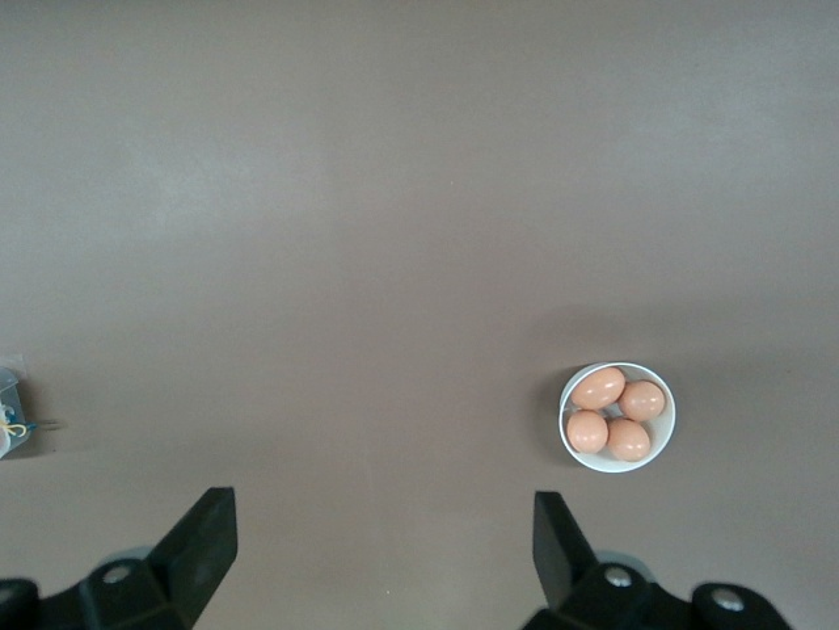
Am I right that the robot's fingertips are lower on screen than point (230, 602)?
No.
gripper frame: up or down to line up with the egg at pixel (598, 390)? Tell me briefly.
It's down.
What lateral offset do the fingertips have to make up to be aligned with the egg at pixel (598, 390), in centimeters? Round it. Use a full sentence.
The off-center distance of the egg at pixel (598, 390) from the gripper centerline is 19 cm right.
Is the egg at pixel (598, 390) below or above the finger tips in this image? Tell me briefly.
The egg at pixel (598, 390) appears above the finger tips in the image.
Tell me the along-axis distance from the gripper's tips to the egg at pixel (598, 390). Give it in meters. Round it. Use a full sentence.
Projected onto the approach axis, the distance from the fingertips to the egg at pixel (598, 390) comes to 0.35 m.
